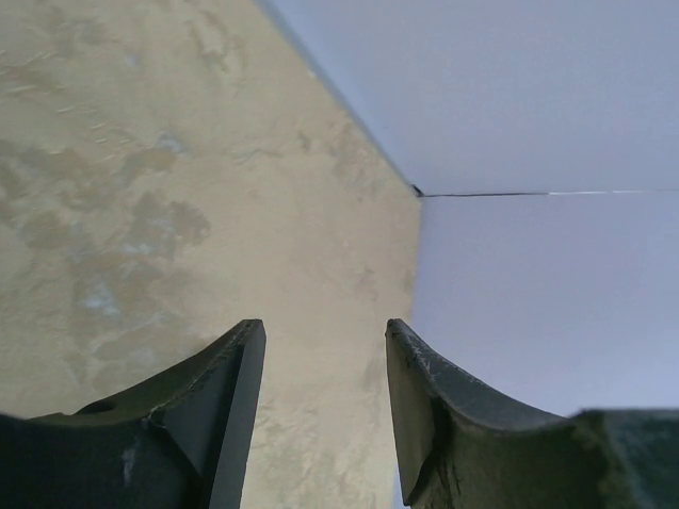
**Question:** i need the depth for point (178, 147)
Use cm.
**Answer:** Depth: 26.2 cm.

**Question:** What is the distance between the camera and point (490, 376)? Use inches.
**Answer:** Its depth is about 26.6 in.

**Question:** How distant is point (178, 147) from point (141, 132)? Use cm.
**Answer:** Just about 2.7 cm.

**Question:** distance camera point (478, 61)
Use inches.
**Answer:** I'd estimate 15.8 in.

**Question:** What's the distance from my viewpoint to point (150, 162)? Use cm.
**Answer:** Roughly 24.4 cm.

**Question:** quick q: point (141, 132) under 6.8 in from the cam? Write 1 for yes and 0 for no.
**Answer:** 0

